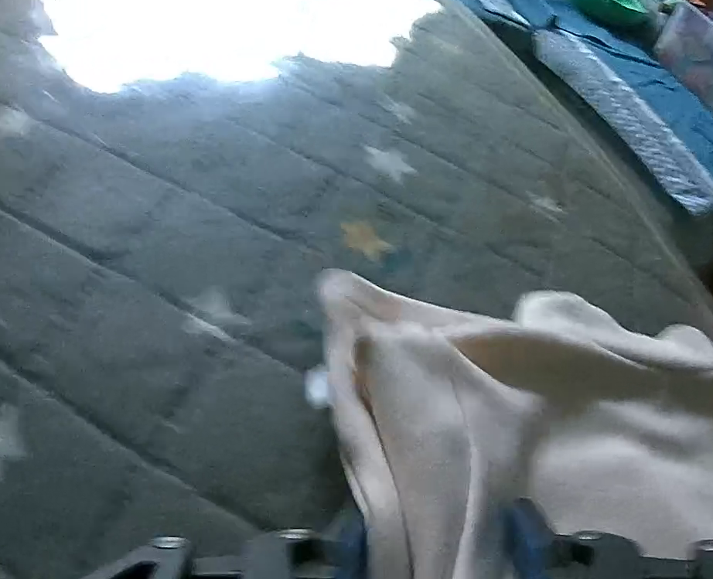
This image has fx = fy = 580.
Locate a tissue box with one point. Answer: I can't spot any tissue box.
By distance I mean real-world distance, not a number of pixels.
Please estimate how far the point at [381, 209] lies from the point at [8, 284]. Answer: 16.9 cm.
